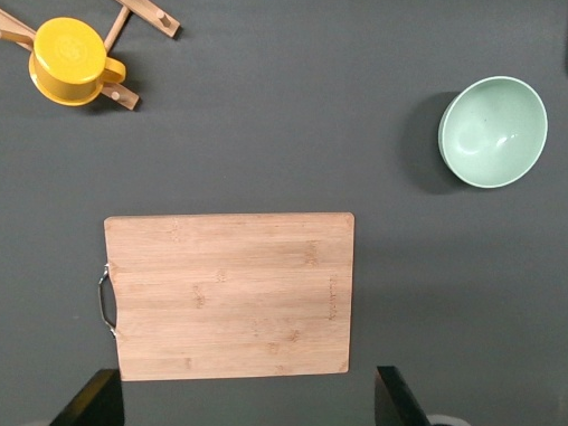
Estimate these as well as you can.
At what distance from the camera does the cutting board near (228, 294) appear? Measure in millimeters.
597 mm
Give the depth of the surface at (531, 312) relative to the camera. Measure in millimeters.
651 mm
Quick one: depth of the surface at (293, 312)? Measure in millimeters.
608 mm
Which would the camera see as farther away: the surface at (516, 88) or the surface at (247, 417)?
the surface at (247, 417)
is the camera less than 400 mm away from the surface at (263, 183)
nope
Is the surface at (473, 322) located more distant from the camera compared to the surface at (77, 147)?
yep
